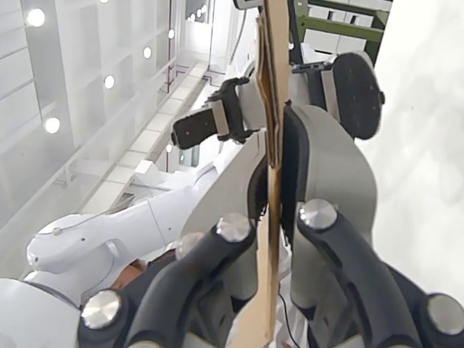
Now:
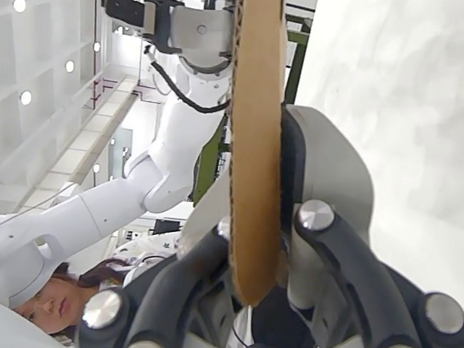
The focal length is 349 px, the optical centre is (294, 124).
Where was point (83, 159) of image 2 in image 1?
[158, 140]
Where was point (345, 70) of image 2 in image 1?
[421, 87]
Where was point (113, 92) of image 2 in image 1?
[185, 77]
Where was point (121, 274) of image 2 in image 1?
hidden
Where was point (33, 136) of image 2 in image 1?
[115, 117]
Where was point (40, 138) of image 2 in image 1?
[121, 118]
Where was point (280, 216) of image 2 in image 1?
on the gripper
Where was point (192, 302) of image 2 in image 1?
on the gripper
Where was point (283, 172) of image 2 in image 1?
on the gripper
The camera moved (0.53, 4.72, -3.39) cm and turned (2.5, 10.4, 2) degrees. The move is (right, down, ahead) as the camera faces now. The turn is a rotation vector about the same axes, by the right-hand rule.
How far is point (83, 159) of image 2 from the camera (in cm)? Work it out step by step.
Match in image 1: (158, 140)
Lens distortion: too large to triangulate
Depth ~ 556.3 cm
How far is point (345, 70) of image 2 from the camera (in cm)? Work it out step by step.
Match in image 1: (421, 87)
Lens distortion: small
Corrected for the turn = (421, 87) rotated by (-2.5, -10.4, -2) degrees = (352, 101)
Disparity in y = 101 - 70 = 31 px
Pixels from centre = 101 - 124 = -23 px
Depth = (focal length * move down - pixels from centre * move ahead) / disparity = (349 * 4.72 - (-23) * (-3.39)) / 31 = (1647.28 - 77.97) / 31 = 1569.31 / 31 = 50.6 cm
